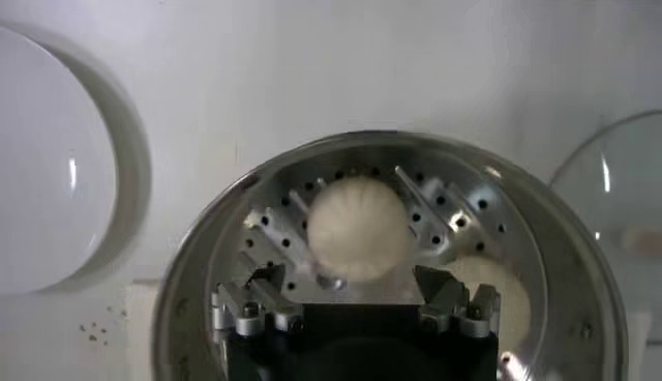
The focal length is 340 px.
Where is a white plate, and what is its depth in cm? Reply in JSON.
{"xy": [58, 176], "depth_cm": 41.9}
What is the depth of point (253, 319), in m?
0.142
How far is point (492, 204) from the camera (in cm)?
26.3
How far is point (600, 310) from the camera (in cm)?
21.4
